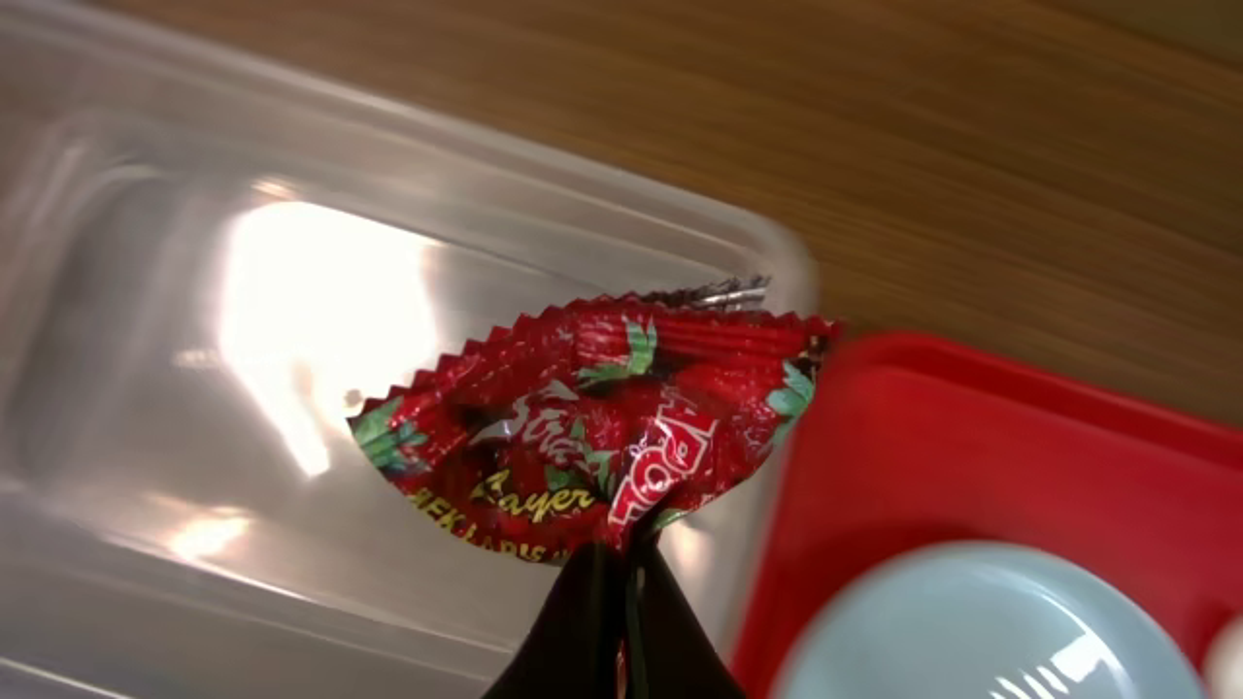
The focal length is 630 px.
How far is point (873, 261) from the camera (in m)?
0.294
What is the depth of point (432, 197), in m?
0.284
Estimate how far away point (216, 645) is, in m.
0.255
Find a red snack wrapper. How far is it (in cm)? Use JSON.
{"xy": [603, 416], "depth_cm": 9.9}
